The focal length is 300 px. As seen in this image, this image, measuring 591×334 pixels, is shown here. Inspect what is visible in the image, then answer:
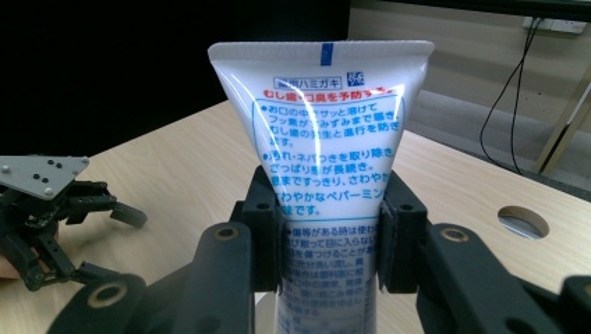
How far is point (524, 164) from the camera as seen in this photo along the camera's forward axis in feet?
4.289

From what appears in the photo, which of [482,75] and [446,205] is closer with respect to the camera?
[446,205]

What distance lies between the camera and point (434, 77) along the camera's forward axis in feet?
4.518

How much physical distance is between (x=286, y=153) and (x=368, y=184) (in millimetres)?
24

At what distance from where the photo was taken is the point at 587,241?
0.318 metres

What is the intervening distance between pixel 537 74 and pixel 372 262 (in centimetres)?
139.5

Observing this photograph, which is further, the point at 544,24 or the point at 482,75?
the point at 482,75

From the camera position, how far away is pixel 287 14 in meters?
1.143

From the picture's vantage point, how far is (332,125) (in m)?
0.082

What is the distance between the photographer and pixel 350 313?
8.7cm

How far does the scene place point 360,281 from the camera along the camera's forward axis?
86 mm

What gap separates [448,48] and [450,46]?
0.48 inches

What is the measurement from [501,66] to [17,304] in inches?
58.67

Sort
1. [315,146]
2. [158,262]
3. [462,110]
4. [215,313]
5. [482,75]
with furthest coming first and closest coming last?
[462,110]
[482,75]
[158,262]
[315,146]
[215,313]

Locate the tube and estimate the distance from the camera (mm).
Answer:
[328, 132], 82 mm

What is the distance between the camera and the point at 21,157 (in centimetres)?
26.7

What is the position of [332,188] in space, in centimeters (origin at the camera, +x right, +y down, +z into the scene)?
(1.0, 0.6, 8.2)

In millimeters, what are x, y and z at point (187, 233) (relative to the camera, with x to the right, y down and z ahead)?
(-133, 82, 374)
